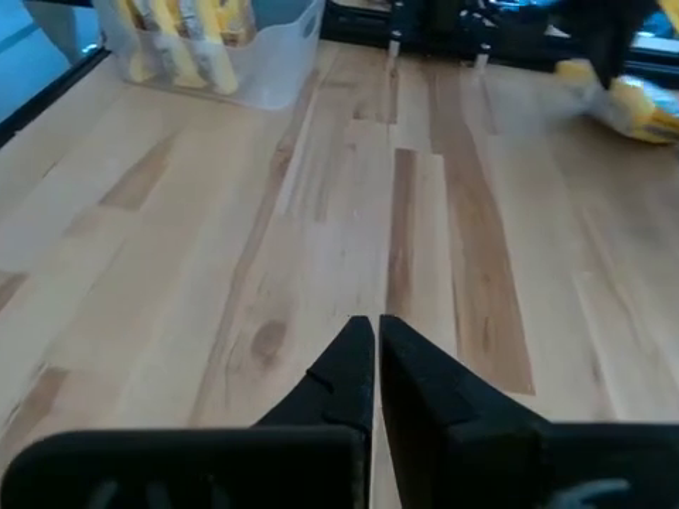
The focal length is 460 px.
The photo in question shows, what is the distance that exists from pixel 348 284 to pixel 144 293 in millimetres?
126

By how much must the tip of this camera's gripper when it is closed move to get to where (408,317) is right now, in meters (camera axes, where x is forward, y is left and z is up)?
(0.176, -0.033, -0.020)

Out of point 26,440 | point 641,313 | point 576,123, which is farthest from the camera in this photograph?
point 576,123

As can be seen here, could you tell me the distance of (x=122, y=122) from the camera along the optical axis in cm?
40.3

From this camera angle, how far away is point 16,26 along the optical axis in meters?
2.157

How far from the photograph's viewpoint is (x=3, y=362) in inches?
9.37

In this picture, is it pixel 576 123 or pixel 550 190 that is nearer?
pixel 550 190

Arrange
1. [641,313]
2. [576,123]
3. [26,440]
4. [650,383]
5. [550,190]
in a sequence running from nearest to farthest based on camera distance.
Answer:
[26,440] < [650,383] < [641,313] < [550,190] < [576,123]

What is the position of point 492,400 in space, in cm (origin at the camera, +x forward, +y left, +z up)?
(6.6, -2.2, -2.1)

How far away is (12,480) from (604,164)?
49.3 cm

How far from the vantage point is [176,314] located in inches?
10.63

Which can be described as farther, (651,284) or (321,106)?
(321,106)

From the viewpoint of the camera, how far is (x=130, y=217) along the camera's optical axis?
0.323 meters

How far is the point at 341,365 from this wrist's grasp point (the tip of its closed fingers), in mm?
33

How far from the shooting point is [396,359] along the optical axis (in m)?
0.083

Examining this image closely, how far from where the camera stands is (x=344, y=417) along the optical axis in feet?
0.199

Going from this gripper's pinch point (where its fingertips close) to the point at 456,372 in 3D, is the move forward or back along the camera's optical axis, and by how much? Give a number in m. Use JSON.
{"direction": "back", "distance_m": 0.034}

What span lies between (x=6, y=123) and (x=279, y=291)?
0.295 metres

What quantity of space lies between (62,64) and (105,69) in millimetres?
43

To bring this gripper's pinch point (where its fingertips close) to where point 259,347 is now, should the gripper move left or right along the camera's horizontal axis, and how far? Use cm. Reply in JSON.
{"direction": "left", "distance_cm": 5.5}

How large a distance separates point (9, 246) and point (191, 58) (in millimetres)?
228

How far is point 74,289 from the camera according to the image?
0.904ft

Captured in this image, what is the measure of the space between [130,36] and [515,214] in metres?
0.372

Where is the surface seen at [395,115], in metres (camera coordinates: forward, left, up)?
(0.459, -0.056, 0.139)

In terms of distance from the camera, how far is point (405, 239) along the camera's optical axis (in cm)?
33.5

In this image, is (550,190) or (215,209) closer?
(215,209)

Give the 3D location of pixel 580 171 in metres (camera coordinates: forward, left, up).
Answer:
(0.420, -0.220, 0.076)
